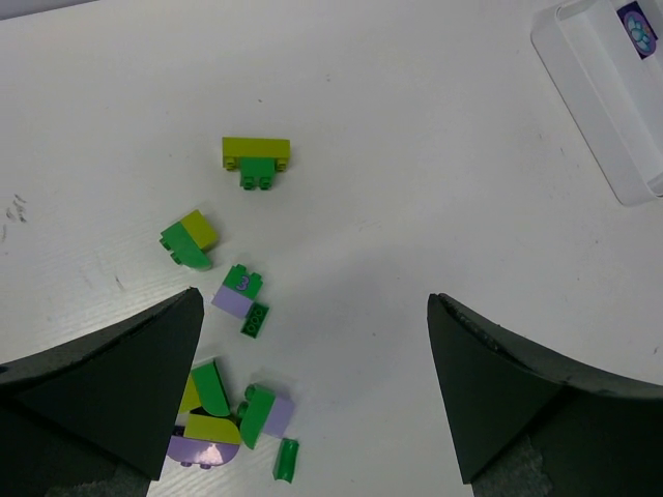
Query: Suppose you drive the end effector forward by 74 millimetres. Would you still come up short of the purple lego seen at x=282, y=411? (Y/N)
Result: N
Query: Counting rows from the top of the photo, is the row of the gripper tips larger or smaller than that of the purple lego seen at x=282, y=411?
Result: smaller
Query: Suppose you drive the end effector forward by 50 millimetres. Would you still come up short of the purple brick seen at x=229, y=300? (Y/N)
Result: Y
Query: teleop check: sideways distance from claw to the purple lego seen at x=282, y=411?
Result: 3.6 centimetres left
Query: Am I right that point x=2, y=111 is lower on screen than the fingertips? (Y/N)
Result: N
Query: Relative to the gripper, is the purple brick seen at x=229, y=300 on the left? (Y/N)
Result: Y
